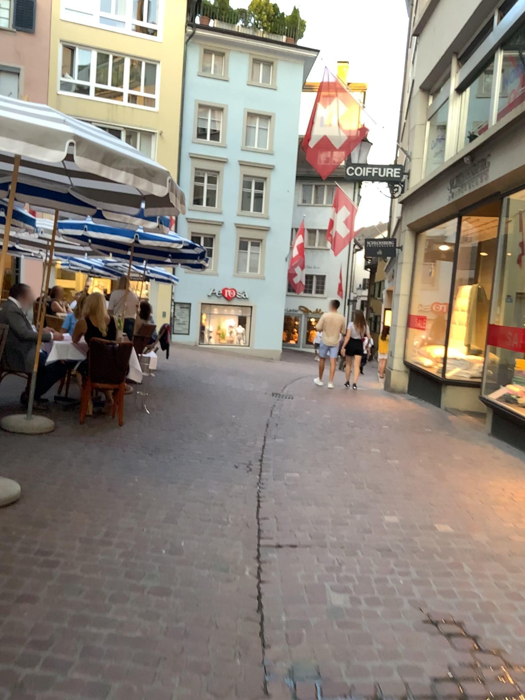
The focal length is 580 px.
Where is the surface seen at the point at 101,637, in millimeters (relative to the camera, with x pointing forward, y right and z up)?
(2311, -634, -1165)

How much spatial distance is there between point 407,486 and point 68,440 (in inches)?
111

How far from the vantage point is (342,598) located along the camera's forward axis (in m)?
2.81

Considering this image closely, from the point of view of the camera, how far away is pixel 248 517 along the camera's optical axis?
12.5ft

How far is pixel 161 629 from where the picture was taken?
2.42 m

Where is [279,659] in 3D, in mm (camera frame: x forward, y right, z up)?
(2312, 69, -1252)

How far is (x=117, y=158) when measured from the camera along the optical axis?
2.83 metres

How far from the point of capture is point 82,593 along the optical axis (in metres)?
2.62

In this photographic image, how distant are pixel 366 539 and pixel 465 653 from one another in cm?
118

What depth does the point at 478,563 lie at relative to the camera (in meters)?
3.27

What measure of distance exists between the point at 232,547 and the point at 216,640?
0.94 metres

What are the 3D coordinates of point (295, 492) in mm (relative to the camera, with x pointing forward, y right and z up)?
(4352, 252, -1116)

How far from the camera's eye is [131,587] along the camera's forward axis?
107 inches

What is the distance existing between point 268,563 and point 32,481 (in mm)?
1764

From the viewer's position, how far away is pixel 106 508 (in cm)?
362

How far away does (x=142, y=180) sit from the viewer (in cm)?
294
